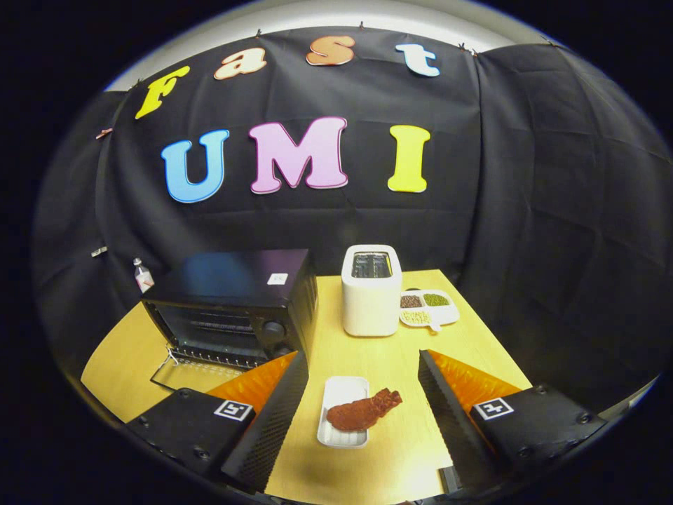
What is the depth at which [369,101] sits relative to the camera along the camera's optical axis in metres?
0.676

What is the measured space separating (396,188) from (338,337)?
25.40 inches

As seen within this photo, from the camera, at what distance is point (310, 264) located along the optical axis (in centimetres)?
52.3

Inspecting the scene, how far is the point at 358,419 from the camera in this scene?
0.224m

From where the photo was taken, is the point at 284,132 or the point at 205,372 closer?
the point at 205,372

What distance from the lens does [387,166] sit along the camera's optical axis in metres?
0.786

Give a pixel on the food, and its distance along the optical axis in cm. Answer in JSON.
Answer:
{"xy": [362, 412], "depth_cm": 23.0}

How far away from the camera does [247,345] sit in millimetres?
429

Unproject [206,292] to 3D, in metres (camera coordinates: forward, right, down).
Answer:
(0.342, -0.224, 0.075)

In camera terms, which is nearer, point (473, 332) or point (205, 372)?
point (205, 372)

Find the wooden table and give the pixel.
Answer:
(392,462)

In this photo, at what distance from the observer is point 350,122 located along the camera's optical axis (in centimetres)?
71.3

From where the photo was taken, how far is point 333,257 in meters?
0.904

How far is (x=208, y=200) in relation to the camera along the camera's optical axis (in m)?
0.778

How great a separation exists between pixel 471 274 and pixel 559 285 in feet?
1.591

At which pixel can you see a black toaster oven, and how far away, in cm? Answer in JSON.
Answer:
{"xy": [236, 301], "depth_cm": 32.1}

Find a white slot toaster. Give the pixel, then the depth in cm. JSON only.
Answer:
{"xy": [370, 290], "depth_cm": 42.0}

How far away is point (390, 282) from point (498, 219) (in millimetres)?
695

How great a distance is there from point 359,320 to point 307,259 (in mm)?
185

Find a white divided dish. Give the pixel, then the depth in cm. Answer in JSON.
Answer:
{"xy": [430, 308], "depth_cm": 51.3}

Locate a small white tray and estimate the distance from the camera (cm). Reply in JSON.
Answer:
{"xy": [341, 389], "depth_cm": 31.0}

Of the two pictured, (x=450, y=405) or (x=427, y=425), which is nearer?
(x=450, y=405)

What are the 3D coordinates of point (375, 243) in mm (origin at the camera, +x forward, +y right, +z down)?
(897, 153, -44)
